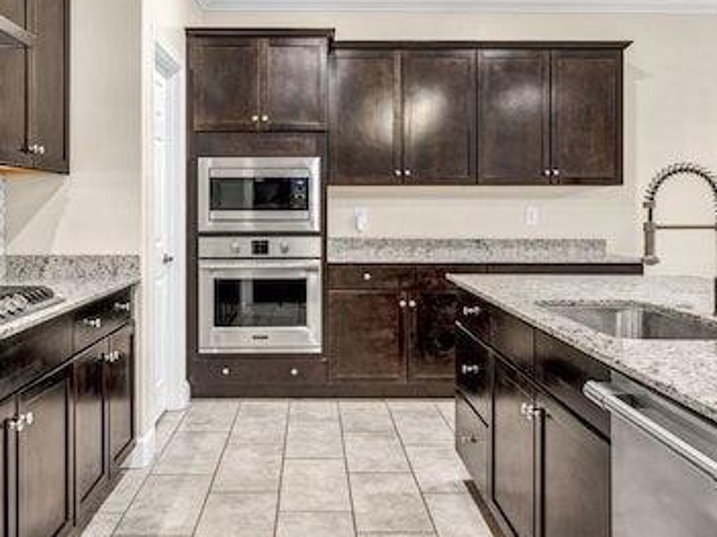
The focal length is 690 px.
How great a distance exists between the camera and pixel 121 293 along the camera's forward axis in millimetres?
3025

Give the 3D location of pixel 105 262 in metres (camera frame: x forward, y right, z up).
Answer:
(3.26, -1.22, 0.03)

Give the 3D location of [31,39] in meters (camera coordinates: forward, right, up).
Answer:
(2.28, -1.13, 0.79)

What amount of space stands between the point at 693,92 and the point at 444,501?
12.2 feet

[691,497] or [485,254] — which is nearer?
[691,497]

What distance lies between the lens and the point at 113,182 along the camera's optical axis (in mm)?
3245

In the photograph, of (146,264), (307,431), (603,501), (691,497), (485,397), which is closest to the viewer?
(691,497)

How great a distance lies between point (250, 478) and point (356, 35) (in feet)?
10.5

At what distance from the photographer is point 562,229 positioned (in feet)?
16.7

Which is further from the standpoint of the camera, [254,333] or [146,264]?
[254,333]

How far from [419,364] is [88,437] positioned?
97.4 inches

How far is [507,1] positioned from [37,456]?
430 cm

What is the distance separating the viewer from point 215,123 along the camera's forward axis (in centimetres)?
435

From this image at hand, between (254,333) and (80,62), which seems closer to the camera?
(80,62)

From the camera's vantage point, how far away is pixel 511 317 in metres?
2.38

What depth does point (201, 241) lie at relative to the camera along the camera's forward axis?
4383mm

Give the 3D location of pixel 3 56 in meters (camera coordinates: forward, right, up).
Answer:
(2.55, -1.38, 0.82)

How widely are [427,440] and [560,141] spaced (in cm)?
223

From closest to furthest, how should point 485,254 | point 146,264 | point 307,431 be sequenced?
point 146,264, point 307,431, point 485,254

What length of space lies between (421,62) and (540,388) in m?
3.13

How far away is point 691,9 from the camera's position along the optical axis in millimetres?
5014

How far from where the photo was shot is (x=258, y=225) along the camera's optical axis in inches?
174

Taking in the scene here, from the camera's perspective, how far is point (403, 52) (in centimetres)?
463
